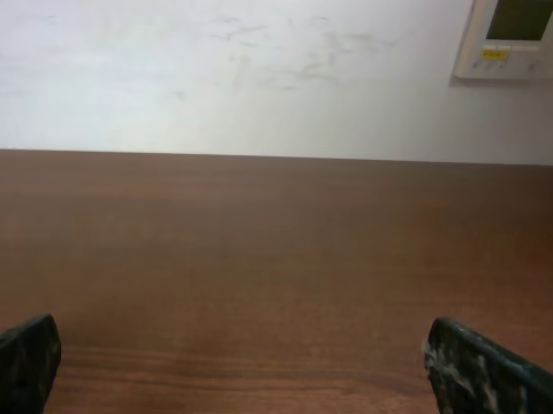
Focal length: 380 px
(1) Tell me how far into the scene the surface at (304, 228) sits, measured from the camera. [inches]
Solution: Depth: 17.9 in.
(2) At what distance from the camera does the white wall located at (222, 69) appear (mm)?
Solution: 559 mm or so.
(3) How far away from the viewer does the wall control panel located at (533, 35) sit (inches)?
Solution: About 22.7 in.
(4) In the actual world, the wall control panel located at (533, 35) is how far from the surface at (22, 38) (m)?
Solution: The distance is about 0.745 m.
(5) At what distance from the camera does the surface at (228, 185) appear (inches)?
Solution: That's 21.1 in.
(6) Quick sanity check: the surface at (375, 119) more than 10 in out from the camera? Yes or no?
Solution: yes
